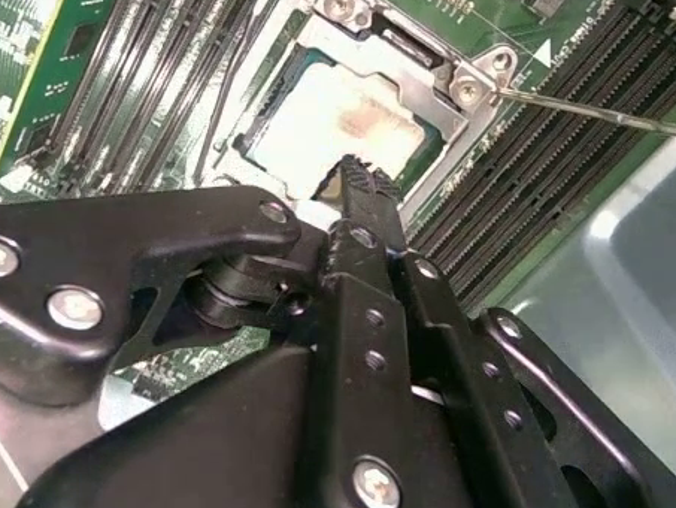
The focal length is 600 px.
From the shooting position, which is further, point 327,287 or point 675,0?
point 675,0

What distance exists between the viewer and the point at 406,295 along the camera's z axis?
0.382 feet

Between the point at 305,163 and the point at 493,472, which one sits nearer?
the point at 493,472

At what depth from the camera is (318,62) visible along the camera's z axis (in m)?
0.171

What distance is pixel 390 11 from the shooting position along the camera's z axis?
16.4 centimetres

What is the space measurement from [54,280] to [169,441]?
24mm

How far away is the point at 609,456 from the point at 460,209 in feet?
0.386

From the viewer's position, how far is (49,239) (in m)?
0.075

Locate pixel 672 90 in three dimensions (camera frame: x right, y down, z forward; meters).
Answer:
(0.102, -0.050, 0.182)

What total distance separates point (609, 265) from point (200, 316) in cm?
14.6

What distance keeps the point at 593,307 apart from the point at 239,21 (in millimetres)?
141

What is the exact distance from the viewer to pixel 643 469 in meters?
0.097

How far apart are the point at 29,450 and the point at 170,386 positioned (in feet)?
0.655

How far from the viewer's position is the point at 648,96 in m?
0.184

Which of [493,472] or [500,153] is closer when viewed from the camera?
[493,472]

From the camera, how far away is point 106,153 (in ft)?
0.619

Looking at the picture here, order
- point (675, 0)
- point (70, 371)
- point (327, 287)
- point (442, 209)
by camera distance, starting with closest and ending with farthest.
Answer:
point (70, 371) < point (327, 287) < point (675, 0) < point (442, 209)

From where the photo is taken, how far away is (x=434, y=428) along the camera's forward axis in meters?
0.088

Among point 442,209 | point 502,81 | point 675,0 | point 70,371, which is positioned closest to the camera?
point 70,371

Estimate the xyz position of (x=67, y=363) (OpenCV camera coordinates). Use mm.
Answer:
(-30, 12, 64)

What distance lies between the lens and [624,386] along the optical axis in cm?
17.0

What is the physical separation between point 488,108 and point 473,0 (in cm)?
3.3

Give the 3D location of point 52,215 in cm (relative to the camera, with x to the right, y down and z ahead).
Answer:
(-3.9, -0.5, 7.9)
